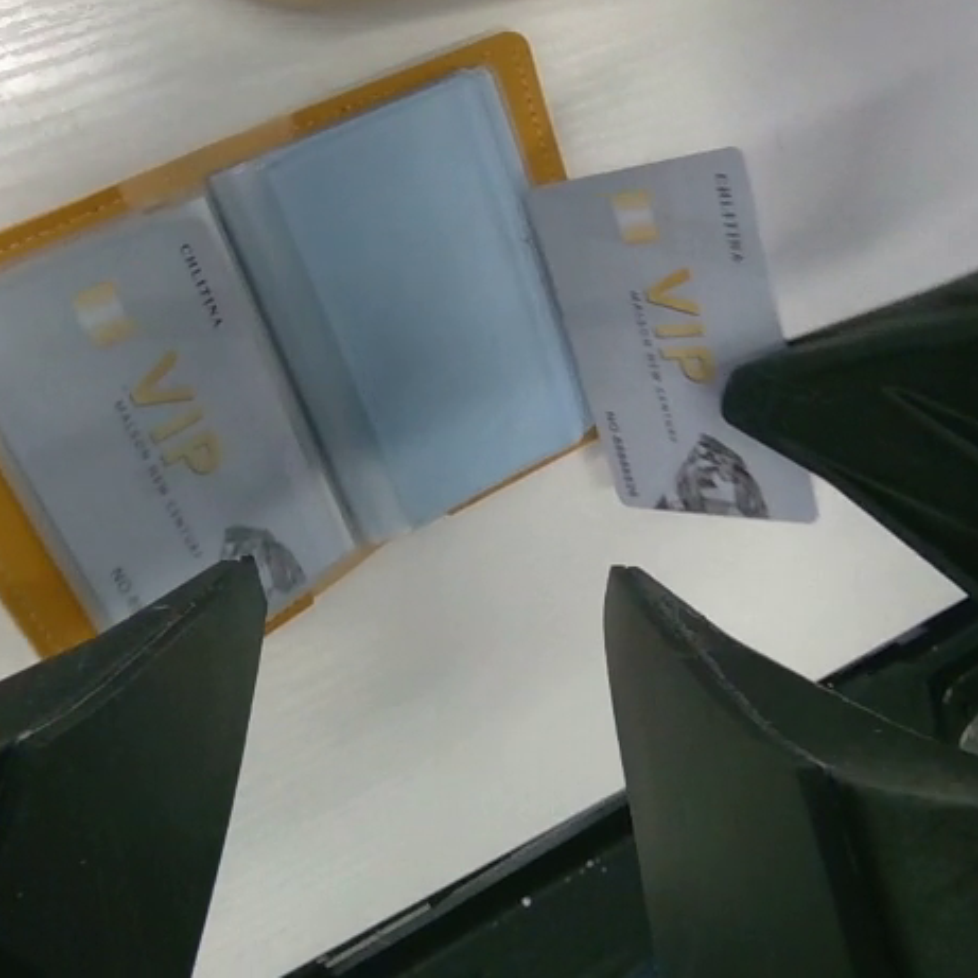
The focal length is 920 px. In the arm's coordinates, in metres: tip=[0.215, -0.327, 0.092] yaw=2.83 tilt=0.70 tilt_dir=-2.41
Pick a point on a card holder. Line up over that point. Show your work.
Card holder: pixel (236, 363)
Going straight down, the gripper lands at: (324, 466)
Error right in the image ≈ -0.019 m
Error up in the image ≈ 0.025 m
Image right, in the arm's axes = (cos(yaw), sin(yaw)) = (cos(2.83), sin(2.83)) = (-0.952, 0.307)
Image up, in the arm's axes = (-sin(yaw), cos(yaw)) = (-0.307, -0.952)
Move = error right × image right + error up × image up = -0.019 × (-0.952, 0.307) + 0.025 × (-0.307, -0.952) = (0.010, -0.030) m
Goal = tip + move = (0.215, -0.327) + (0.010, -0.030) = (0.225, -0.357) m
Distance to move = √(0.010² + (-0.030)²) = 0.032 m
Lined up before moving (within 0.02 m)? 0.032 ≥ 0.02, so no
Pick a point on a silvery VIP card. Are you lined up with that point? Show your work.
Silvery VIP card: pixel (648, 230)
Going straight down, the gripper lands at: (324, 466)
Error right in the image ≈ 0.065 m
Error up in the image ≈ 0.053 m
Image right, in the arm's axes = (cos(yaw), sin(yaw)) = (cos(2.83), sin(2.83)) = (-0.952, 0.307)
Image up, in the arm's axes = (-sin(yaw), cos(yaw)) = (-0.307, -0.952)
Move = error right × image right + error up × image up = 0.065 × (-0.952, 0.307) + 0.053 × (-0.307, -0.952) = (-0.078, -0.031) m
Goal = tip + move = (0.215, -0.327) + (-0.078, -0.031) = (0.137, -0.358) m
Distance to move = √((-0.078)² + (-0.031)²) = 0.084 m
Lined up (within 0.02 m)? 0.084 ≥ 0.02, so no
